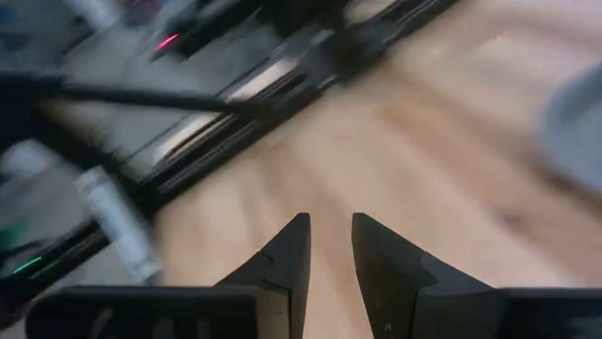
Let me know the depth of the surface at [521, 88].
29.5 centimetres or so.

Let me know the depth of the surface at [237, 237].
34.0 centimetres or so.

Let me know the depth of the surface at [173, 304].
3.6 centimetres or so.

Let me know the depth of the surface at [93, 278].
40.6 centimetres or so.

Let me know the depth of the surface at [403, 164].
30.3 centimetres or so.

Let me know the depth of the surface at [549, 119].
24.5 centimetres or so.

